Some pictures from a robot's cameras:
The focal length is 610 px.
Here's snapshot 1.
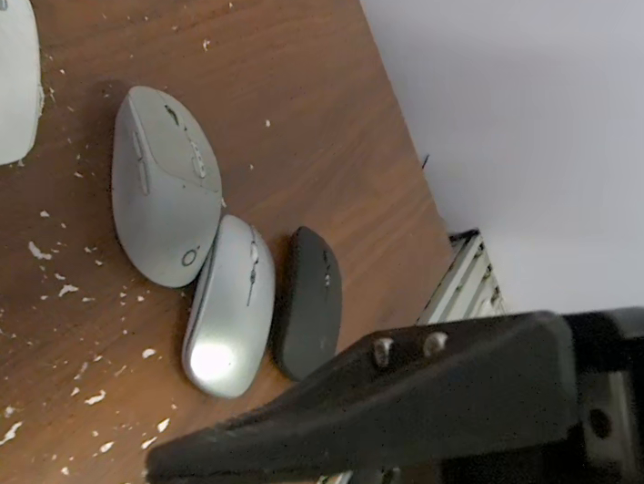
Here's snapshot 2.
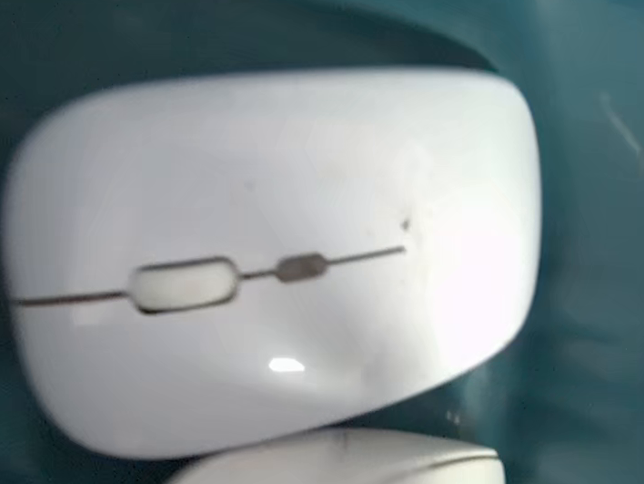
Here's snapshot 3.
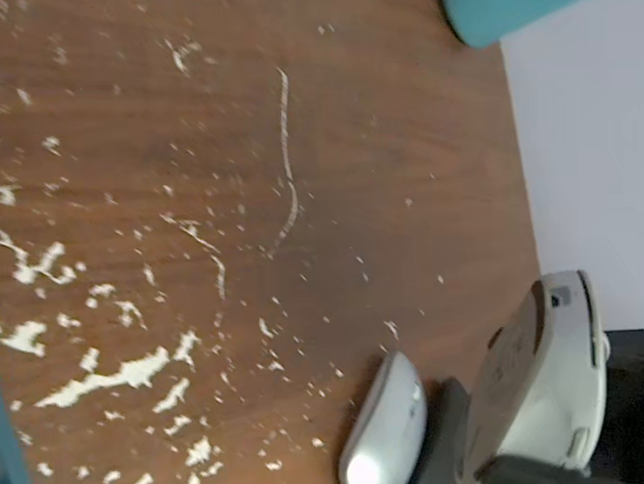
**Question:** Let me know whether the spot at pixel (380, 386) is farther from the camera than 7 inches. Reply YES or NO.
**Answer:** YES

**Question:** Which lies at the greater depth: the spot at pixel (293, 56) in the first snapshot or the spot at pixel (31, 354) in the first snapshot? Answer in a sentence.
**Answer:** Looking at the spot at pixel (293, 56) in the first snapshot and the spot at pixel (31, 354) in the first snapshot, the one further back is the spot at pixel (293, 56) in the first snapshot.

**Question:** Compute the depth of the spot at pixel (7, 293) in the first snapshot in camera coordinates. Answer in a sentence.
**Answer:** The image puts the spot at pixel (7, 293) in the first snapshot at a depth of 10.8 inches.

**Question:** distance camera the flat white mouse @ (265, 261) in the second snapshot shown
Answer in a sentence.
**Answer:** The camera's distance to the flat white mouse @ (265, 261) in the second snapshot shown comes out to 3.6 inches.

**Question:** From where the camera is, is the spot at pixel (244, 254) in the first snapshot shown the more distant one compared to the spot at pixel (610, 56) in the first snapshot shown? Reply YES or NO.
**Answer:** NO

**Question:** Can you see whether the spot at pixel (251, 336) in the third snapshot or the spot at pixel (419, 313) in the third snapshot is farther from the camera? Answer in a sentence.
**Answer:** Comparing how far the spot at pixel (251, 336) in the third snapshot and the spot at pixel (419, 313) in the third snapshot are from the camera, the farther is the spot at pixel (419, 313) in the third snapshot.

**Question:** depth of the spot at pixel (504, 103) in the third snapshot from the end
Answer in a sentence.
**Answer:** From the lens, the spot at pixel (504, 103) in the third snapshot from the end is about 26.7 inches away.

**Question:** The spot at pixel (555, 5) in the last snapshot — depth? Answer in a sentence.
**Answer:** From where the picture was taken, the spot at pixel (555, 5) in the last snapshot is about 22.8 inches away.

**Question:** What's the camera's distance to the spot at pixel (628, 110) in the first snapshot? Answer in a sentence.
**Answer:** The estimated depth of the spot at pixel (628, 110) in the first snapshot from the camera is 25.5 inches.

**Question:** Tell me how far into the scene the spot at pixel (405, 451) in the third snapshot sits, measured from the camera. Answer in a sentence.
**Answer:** From the lens, the spot at pixel (405, 451) in the third snapshot is about 16.1 inches away.

